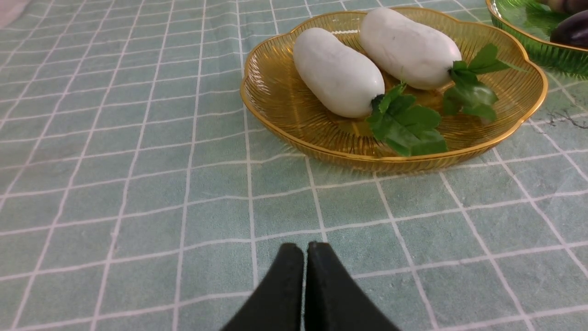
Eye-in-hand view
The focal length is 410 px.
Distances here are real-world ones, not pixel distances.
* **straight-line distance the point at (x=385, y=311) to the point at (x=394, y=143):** 5.2 inches
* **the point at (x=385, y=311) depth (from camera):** 9.2 inches
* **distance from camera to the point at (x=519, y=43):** 14.4 inches
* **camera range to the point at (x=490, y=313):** 9.0 inches
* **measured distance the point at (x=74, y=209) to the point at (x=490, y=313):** 11.4 inches
